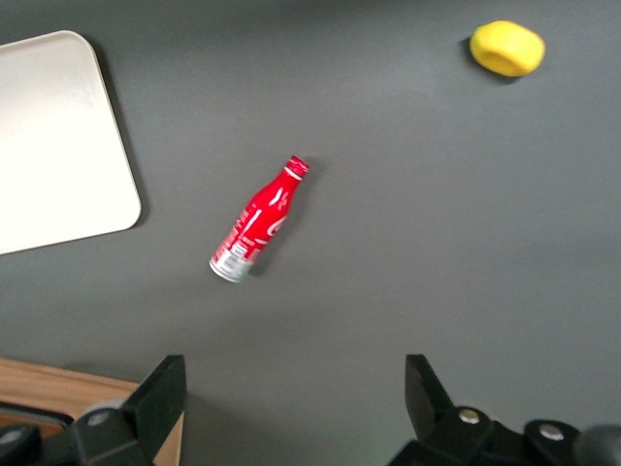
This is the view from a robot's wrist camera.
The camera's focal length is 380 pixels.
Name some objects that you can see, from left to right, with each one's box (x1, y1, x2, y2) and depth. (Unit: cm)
1. white tray: [0, 31, 141, 254]; 51.7 cm
2. red bottle: [210, 156, 310, 283]; 47.1 cm
3. yellow lemon: [470, 20, 545, 77]; 41.7 cm

